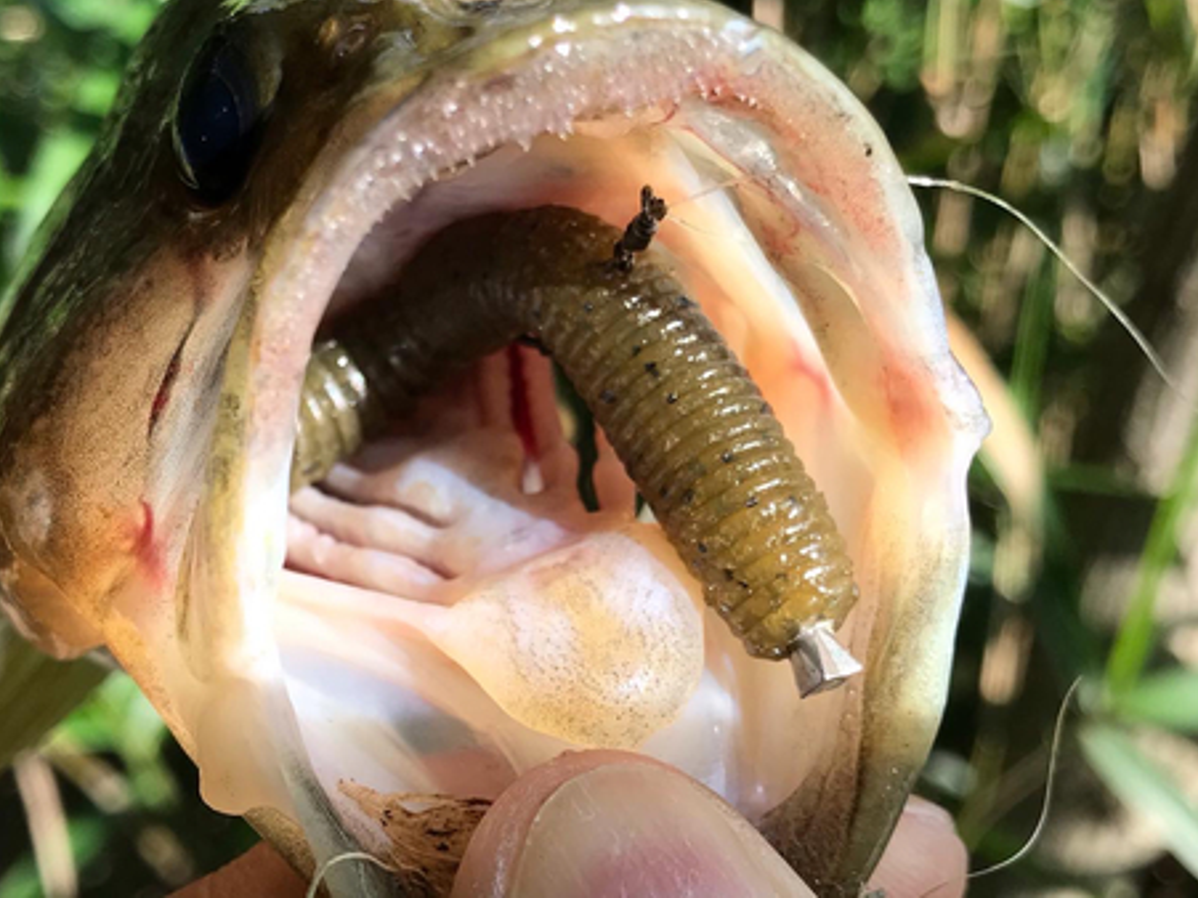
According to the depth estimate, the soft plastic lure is one hundred four millimetres from the camera.
